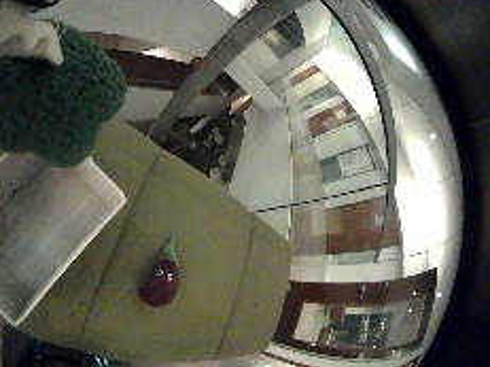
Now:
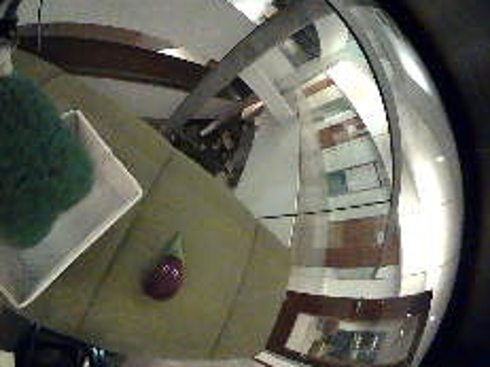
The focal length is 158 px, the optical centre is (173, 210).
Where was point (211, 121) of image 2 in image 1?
[199, 119]
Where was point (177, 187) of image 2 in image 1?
[165, 189]
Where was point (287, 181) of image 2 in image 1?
[280, 172]
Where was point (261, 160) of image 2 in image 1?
[253, 153]
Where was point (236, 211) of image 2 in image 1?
[231, 207]
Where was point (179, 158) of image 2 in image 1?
[167, 159]
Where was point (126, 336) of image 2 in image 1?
[127, 344]
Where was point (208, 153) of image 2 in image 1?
[200, 150]
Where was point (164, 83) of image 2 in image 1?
[150, 85]
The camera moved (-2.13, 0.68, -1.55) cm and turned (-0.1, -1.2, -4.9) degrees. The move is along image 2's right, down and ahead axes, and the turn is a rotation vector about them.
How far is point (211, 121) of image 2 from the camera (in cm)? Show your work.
Same point in image 1: (199, 119)
Lens distortion: too large to triangulate
Depth by eye ≈ 586.3 cm
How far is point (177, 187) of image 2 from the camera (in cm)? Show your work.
Same point in image 1: (165, 189)
Lens distortion: small
With the camera's turn undone = (165, 189) rotated by (0.1, 1.2, 4.9) degrees = (170, 188)
Parallax in x = 170 - 177 = -7 px, too small to triangulate
Depth by eye ≈ 56.1 cm
